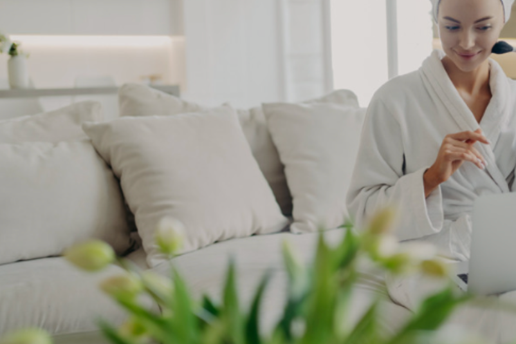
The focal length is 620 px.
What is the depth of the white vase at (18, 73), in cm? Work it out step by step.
Edges: (16, 55), (19, 88)
Physical span ≈ 22.3 cm
Span in the image = √((19 − 16)² + (88 − 55)²) = 33 px
Distance = focal length × physical span ÷ span in the image = 620 × 22.3 ÷ 33 = 419.0 cm
